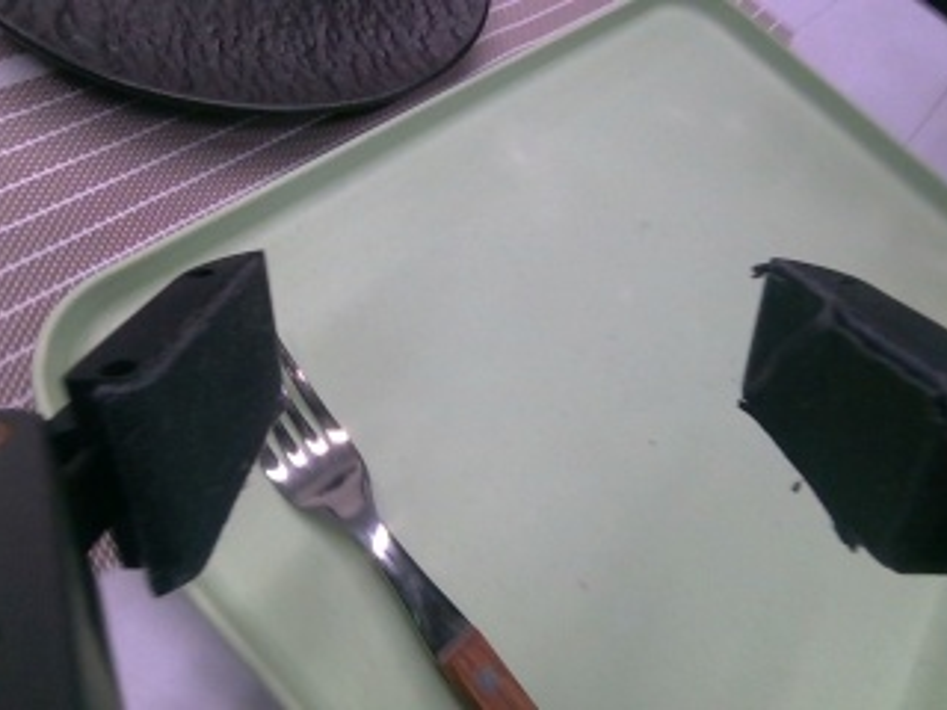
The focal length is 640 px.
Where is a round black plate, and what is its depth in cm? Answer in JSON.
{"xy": [255, 54], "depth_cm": 23.1}
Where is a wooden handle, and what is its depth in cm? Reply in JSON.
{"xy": [480, 678], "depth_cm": 16.0}
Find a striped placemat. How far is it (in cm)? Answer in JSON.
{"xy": [25, 173], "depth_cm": 19.9}
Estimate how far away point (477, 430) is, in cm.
20.3
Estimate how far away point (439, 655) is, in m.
0.162
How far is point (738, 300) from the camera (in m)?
0.263
